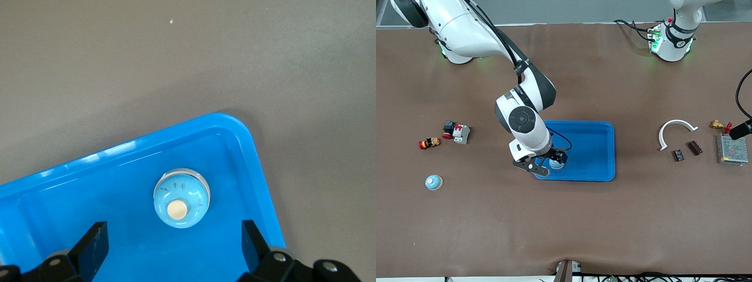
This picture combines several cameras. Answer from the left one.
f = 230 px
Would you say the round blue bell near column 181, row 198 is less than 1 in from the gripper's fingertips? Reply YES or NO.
NO
